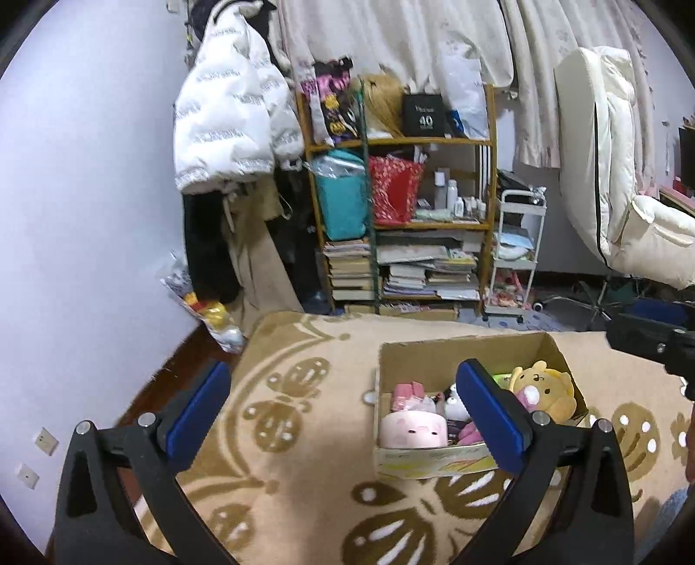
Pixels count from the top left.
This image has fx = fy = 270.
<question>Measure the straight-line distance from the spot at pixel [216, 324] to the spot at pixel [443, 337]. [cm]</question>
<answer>~93.0 centimeters.</answer>
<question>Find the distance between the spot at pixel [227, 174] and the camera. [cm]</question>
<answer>~62.2 centimeters.</answer>
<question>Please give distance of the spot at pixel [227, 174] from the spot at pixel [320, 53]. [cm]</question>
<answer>~74.6 centimeters.</answer>
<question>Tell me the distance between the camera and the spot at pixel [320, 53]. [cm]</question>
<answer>~82.2 centimeters.</answer>
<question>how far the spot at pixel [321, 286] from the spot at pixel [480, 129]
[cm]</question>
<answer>~94.5 centimeters.</answer>
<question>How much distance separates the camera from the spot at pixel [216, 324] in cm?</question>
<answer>~104.9 centimeters.</answer>
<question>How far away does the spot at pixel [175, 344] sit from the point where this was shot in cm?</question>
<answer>~102.3 centimeters.</answer>
